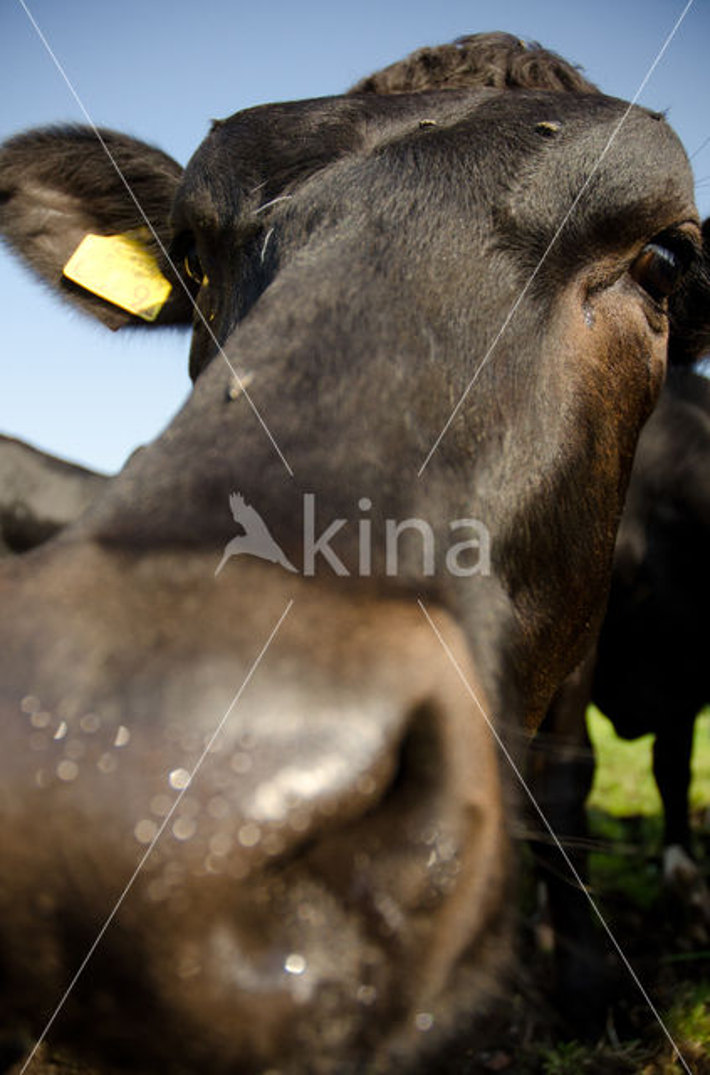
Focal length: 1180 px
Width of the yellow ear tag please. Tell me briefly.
It's about 55 mm across.

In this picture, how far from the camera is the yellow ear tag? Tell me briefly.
That's 623 mm.

